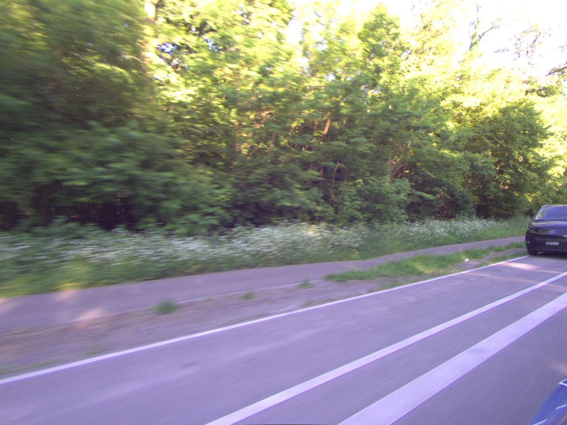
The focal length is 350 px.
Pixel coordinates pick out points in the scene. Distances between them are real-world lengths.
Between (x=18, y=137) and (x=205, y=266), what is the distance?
499 centimetres

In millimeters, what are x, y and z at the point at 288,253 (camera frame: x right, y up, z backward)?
(160, -1186, -10711)

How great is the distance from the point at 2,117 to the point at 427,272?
10728 millimetres

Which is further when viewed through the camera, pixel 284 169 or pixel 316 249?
pixel 284 169

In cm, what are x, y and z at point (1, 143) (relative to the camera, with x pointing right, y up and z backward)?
(-606, 142, -761)

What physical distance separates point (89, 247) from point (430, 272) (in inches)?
336

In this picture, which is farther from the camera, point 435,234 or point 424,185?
point 424,185

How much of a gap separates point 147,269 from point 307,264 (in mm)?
4533

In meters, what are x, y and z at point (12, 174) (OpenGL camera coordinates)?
(-5.62, 0.75, -7.35)

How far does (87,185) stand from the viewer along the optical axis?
8871 millimetres

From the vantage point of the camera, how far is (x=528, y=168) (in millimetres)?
23369

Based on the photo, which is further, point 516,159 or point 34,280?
point 516,159

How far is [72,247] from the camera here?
7.91m

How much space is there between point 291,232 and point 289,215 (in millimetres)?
1910

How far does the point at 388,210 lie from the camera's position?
18932 millimetres

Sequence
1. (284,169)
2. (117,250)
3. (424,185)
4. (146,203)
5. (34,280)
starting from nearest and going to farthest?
(34,280), (117,250), (146,203), (284,169), (424,185)

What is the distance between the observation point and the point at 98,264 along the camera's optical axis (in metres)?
8.02

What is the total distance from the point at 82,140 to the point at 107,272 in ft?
10.1

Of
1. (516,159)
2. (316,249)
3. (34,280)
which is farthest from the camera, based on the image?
(516,159)

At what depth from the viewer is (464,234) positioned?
18.4 m

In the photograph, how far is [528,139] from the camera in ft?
79.9

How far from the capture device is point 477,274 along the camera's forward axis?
8626 mm

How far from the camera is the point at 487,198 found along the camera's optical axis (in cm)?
2783
